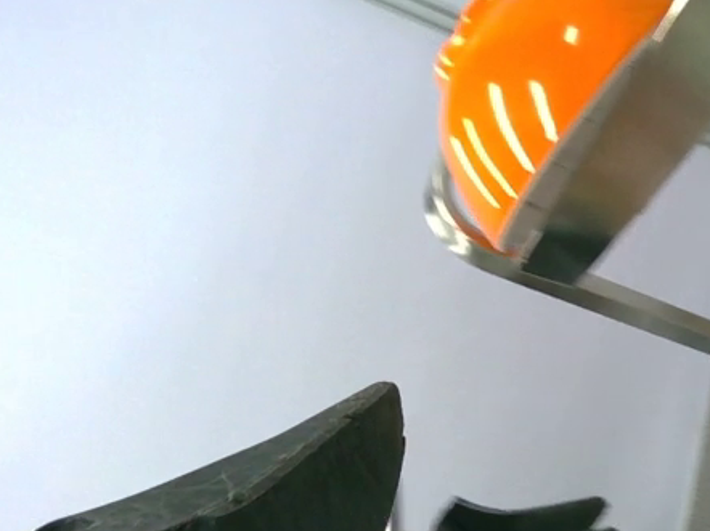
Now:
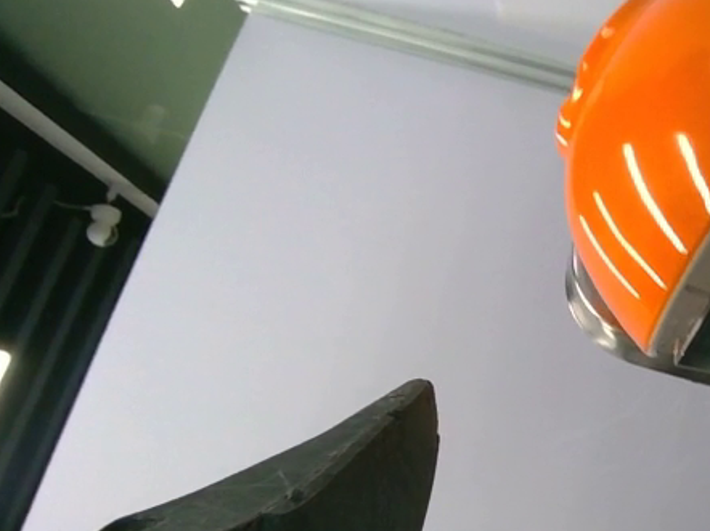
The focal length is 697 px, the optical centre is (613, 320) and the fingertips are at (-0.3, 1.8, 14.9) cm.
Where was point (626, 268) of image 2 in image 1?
[488, 183]
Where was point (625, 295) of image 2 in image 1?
[487, 206]
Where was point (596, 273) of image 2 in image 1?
[462, 186]
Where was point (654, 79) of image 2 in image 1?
[520, 38]
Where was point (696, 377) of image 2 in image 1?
[534, 284]
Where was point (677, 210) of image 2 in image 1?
[529, 139]
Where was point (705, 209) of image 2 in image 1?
[549, 140]
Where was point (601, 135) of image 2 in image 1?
[475, 75]
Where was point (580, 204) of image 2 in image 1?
[454, 128]
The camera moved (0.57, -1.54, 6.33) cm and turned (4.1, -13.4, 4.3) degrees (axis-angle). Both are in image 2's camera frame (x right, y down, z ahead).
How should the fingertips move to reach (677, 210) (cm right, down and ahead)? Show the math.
Same point in image 1: (529, 139)
Lens distortion: small
With the camera's turn undone = (529, 139) rotated by (-4.1, 13.4, -4.3) degrees = (681, 193)
Parallax in y = 193 - 210 = -17 px
Pixels from centre = 193 - 320 = -127 px
Depth = (focal length · move down - pixels from centre · move ahead) / parallax = (697 · (-1.54) - (-127) · 6.33) / (-17) = (-1073.38 - (-803.91)) / (-17) = -269.47 / (-17) = 15.9 cm
Right of the camera = (x - centre x) · depth / focal length = (677 - 613) · 15.9 / 697 = 1.5 cm
Down from the camera = (y - centre y) · depth / focal length = (210 - 320) · 15.9 / 697 = -2.5 cm
Offset = (right, down, depth) - fingertips = (1.5, -2.5, 15.9) - (-0.3, 1.8, 14.9) = (1.8, -4.3, 1.0) cm
Between the fingers? no
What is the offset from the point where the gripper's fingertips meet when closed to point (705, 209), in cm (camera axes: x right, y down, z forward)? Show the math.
Same point in image 1: (549, 140)
Lens distortion: small
With the camera's turn undone = (549, 140) rotated by (-4.1, 13.4, -4.3) degrees = (701, 191)
Parallax in y = 191 - 209 = -18 px
Pixels from centre = 191 - 320 = -129 px
Depth = (focal length · move down - pixels from centre · move ahead) / parallax = (697 · (-1.54) - (-129) · 6.33) / (-18) = (-1073.38 - (-816.57)) / (-18) = -256.81 / (-18) = 14.3 cm
Right of the camera = (x - centre x) · depth / focal length = (705 - 613) · 14.3 / 697 = 1.9 cm
Down from the camera = (y - centre y) · depth / focal length = (209 - 320) · 14.3 / 697 = -2.3 cm
Offset = (right, down, depth) - fingertips = (1.9, -2.3, 14.3) - (-0.3, 1.8, 14.9) = (2.2, -4.1, -0.6) cm
Between the fingers? no
